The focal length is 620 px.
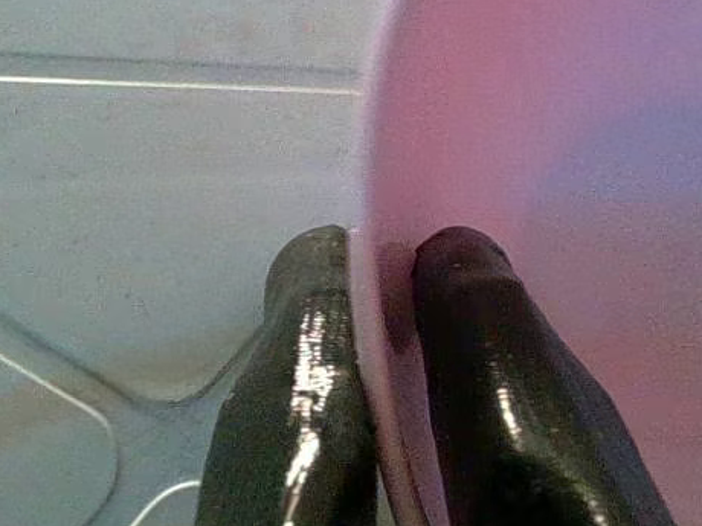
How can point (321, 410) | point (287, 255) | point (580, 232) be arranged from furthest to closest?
point (580, 232) > point (287, 255) > point (321, 410)

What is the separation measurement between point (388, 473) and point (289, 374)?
0.016 metres

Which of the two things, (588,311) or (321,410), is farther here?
(588,311)

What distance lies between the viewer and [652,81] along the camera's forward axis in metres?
0.115

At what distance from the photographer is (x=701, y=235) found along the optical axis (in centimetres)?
12.7

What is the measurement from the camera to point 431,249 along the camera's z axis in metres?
0.081

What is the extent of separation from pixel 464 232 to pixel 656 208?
63mm

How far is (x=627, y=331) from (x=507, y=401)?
0.076 metres

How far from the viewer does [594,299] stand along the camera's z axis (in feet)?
0.399

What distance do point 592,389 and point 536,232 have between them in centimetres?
5.4

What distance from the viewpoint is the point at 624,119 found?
11.7cm

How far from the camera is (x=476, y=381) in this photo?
6.4cm

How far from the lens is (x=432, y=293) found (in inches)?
2.98

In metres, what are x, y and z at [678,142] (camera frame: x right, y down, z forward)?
(0.066, -0.024, 0.122)

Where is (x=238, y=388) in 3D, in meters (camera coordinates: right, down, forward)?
(-0.012, 0.013, 0.065)

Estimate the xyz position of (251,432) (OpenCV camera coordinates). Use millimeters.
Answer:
(-9, 16, 59)

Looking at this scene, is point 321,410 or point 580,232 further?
point 580,232

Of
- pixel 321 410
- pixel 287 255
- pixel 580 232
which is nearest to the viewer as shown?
pixel 321 410

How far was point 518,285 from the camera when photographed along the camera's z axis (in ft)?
0.241

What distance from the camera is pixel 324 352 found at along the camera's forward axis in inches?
2.54

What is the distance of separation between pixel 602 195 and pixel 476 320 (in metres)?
0.066
